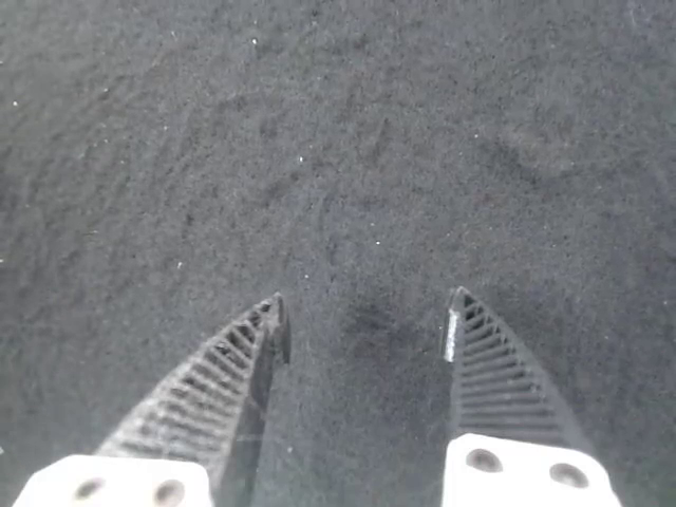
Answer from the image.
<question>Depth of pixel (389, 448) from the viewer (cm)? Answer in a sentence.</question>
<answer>In this image, the depth of pixel (389, 448) is roughly 14.4 cm.</answer>
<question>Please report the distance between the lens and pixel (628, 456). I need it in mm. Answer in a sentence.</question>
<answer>Relative to the camera, pixel (628, 456) sits at a depth of 140 mm.</answer>
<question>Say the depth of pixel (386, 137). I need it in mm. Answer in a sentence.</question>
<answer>The camera is separated from pixel (386, 137) by 161 mm.</answer>
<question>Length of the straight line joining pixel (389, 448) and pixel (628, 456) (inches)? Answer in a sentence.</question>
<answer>The real-world distance between pixel (389, 448) and pixel (628, 456) is approximately 2.7 in.</answer>
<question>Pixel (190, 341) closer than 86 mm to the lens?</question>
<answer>Nope</answer>
